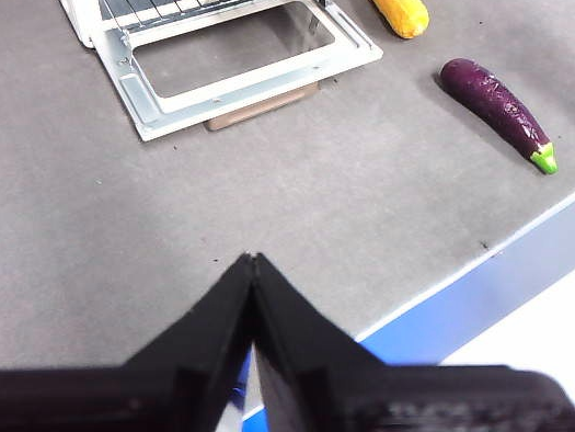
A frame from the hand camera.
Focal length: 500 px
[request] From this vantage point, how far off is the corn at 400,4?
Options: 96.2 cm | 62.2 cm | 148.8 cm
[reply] 62.2 cm
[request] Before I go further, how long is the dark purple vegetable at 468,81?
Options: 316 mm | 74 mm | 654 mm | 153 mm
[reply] 153 mm
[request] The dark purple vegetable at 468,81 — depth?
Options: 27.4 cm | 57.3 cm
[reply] 57.3 cm
